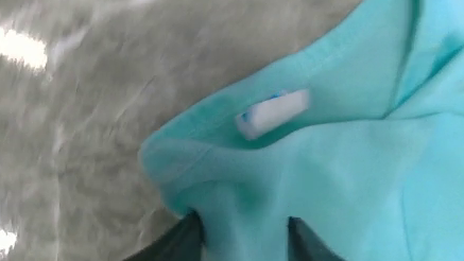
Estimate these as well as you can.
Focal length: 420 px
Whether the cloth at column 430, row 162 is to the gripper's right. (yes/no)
Yes.
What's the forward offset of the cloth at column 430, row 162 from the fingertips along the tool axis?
5.1 cm.
